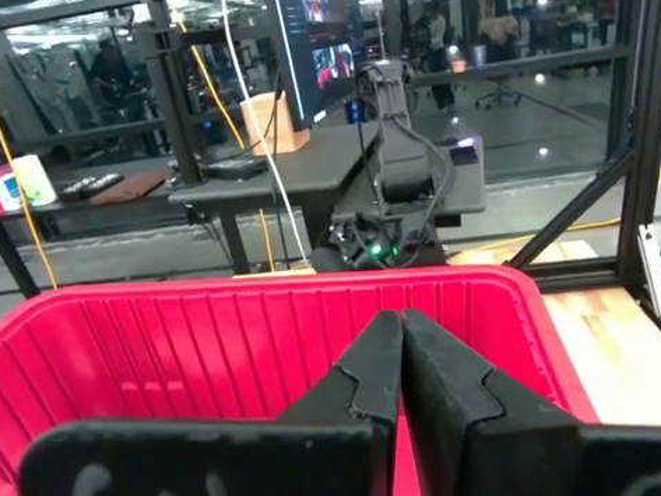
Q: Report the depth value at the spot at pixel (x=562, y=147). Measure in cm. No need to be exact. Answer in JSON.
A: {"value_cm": 336}
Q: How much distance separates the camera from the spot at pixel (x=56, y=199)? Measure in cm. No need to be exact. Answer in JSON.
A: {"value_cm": 212}
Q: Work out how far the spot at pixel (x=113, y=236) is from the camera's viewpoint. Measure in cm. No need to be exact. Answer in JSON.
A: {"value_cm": 353}
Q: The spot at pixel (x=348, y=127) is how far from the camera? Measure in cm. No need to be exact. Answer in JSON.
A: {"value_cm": 149}
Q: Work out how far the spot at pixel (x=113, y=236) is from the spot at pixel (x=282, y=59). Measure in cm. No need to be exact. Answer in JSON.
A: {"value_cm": 307}
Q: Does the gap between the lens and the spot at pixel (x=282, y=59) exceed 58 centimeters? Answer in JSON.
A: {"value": true}
